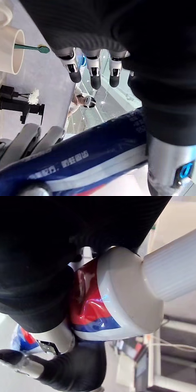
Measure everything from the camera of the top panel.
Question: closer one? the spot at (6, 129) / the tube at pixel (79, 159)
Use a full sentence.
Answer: Between the spot at (6, 129) and the tube at pixel (79, 159), the lens is nearest to the tube at pixel (79, 159).

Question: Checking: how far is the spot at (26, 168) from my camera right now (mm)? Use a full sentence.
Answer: The spot at (26, 168) lies at roughly 67 mm from the camera.

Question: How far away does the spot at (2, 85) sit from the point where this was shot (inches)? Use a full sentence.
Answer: The spot at (2, 85) is at a depth of 21.7 in.

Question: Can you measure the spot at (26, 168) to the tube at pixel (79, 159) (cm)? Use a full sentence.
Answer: Taking depth into account, the spot at (26, 168) and the tube at pixel (79, 159) are 2.7 cm apart.

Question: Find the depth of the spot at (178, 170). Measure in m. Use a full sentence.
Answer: From the lens, the spot at (178, 170) is about 0.060 m away.

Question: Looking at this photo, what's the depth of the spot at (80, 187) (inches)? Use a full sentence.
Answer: The estimated depth of the spot at (80, 187) from the camera is 2.7 in.

